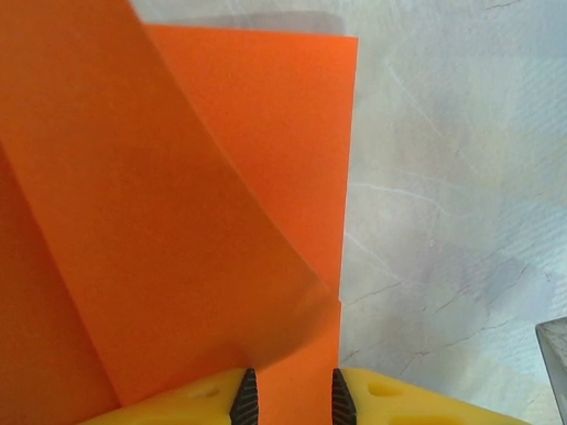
Prompt: how far is it the spot at pixel <154, 219> to the spot at pixel <545, 235>
Use centimetres. Just the number.
Response: 21.8

Prompt: How far from the camera would you say the spot at pixel <490, 364> is? Use centimetres. Just the number.
Response: 21.0

Prompt: Who's closer to the camera, the spot at pixel <83, 317> or the spot at pixel <346, 50>?
Response: spot at pixel <83, 317>

Prompt: Camera-wise, the spot at pixel <154, 219> or the spot at pixel <545, 235>, which is closer?
Response: spot at pixel <154, 219>

Prompt: what is distance of the spot at pixel <211, 339> to the camera
Use centimetres. Just the number.
Response: 8.1

